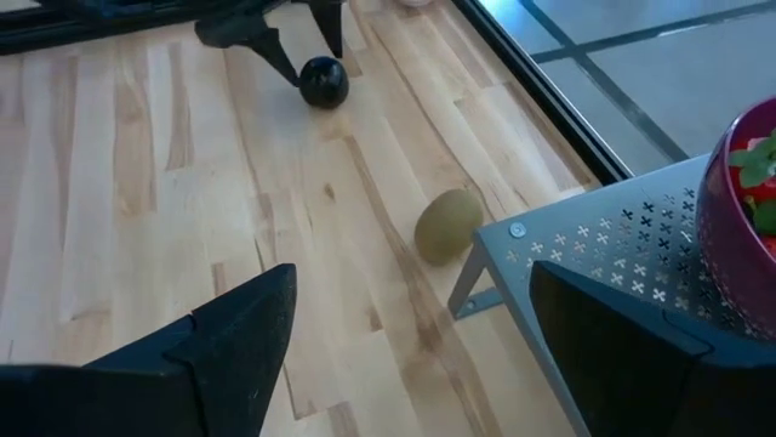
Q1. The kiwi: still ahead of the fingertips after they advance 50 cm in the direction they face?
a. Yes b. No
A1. b.

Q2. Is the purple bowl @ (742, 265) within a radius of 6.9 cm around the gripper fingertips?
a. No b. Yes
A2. a.

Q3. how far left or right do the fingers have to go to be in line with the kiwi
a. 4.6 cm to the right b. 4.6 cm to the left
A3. a.

